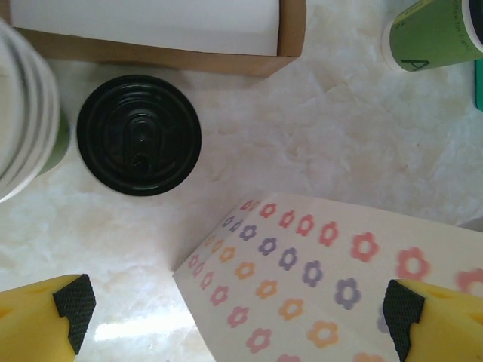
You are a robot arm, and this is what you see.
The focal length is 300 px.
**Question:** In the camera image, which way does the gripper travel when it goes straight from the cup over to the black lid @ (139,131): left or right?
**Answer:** Left

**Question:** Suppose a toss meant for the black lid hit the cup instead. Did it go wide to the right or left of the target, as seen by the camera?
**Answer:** Right

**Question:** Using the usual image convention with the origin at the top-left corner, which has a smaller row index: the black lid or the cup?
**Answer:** The cup

